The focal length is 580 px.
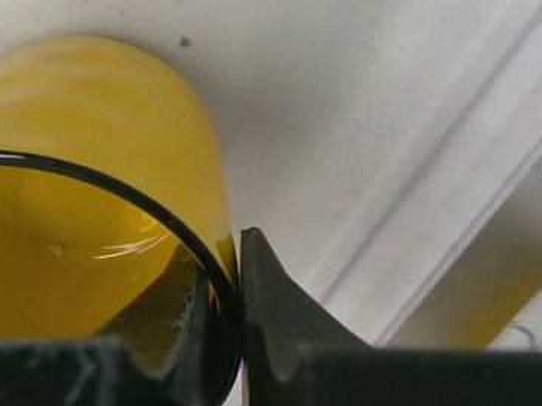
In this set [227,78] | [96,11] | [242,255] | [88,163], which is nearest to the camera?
[88,163]

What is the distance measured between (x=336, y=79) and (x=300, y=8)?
0.028 metres

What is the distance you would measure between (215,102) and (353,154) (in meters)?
0.055

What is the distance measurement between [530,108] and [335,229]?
8.5 centimetres

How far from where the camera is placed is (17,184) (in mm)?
175

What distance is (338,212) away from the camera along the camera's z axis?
0.226m

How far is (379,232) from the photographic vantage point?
0.771ft

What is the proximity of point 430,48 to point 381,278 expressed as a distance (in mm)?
98

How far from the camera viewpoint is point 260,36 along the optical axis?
184 millimetres

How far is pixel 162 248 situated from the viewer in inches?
7.51

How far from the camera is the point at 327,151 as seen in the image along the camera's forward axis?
211 millimetres

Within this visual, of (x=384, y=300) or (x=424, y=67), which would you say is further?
(x=384, y=300)

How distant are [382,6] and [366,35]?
0.40 inches

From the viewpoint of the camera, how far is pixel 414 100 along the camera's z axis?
208mm

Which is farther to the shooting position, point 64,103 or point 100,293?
point 100,293

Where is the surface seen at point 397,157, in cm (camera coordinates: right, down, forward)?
(4.7, -1.7, 21.9)

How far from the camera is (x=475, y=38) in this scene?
7.89 inches

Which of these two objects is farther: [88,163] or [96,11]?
[96,11]

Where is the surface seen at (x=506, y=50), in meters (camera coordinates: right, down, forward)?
(0.082, -0.054, 0.205)

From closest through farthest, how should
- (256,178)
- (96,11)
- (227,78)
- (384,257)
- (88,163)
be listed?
(88,163), (96,11), (227,78), (256,178), (384,257)

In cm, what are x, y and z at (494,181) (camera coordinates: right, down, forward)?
(8.8, -0.9, 23.4)

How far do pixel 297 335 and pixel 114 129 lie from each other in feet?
0.185

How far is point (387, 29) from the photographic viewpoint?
0.192m
